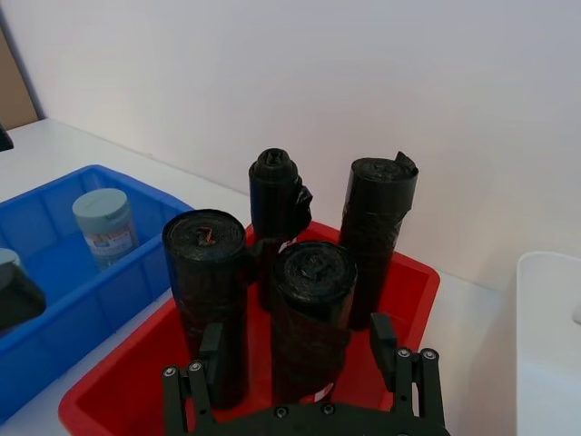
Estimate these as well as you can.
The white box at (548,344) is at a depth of 0.299 m.
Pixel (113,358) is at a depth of 0.232 m.
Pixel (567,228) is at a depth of 0.318 m.
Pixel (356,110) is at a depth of 0.360 m.
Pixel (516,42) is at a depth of 0.266 m.
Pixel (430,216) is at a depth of 0.382 m.
